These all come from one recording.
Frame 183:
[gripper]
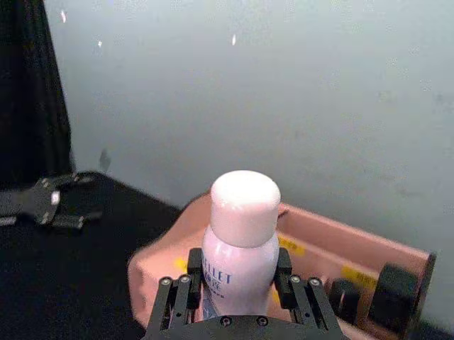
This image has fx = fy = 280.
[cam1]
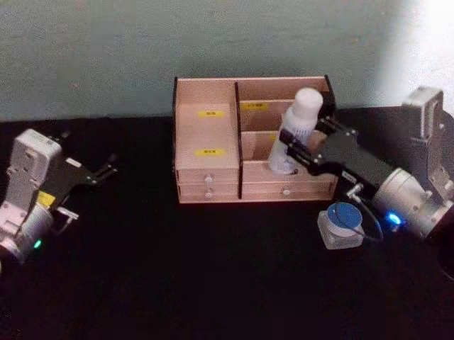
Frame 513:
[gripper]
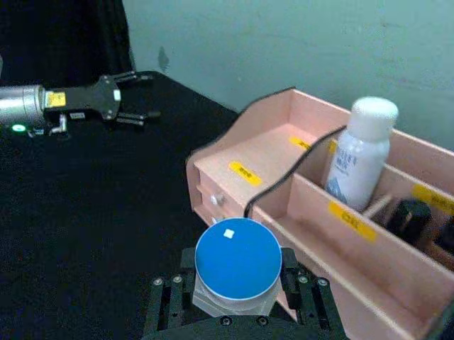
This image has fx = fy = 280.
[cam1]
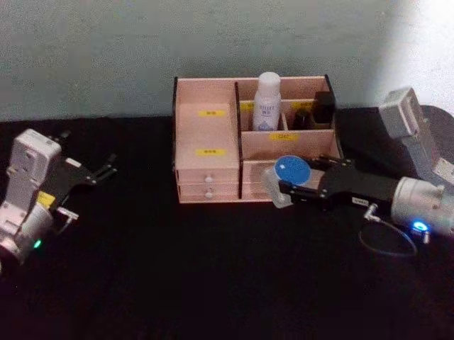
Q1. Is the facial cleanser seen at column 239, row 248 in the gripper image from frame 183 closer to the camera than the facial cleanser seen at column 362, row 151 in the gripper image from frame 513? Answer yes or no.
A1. Yes

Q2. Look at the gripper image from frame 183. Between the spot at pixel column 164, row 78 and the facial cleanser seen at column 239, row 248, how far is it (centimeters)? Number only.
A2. 53.9

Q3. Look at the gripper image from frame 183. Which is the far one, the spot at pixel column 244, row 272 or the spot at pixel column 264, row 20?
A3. spot at pixel column 264, row 20

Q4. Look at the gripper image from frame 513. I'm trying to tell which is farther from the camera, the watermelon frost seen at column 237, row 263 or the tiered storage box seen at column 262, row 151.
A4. tiered storage box

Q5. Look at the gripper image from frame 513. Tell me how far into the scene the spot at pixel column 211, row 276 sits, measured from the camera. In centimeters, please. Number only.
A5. 14.4

